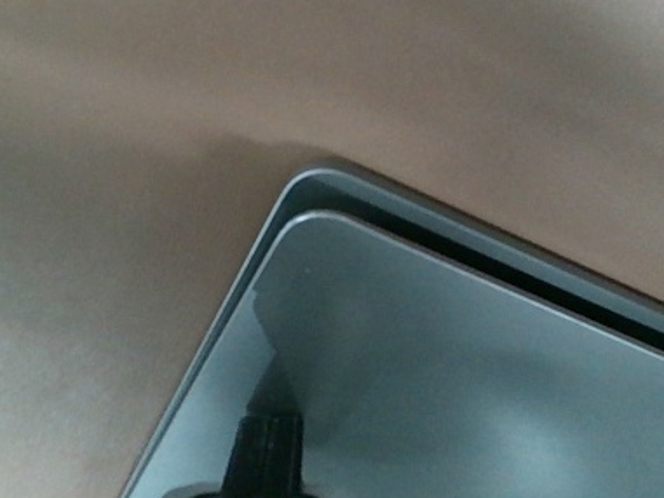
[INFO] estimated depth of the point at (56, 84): 5 inches
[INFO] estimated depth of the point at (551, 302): 6 inches
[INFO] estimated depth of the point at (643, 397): 7 inches
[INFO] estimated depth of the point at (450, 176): 6 inches
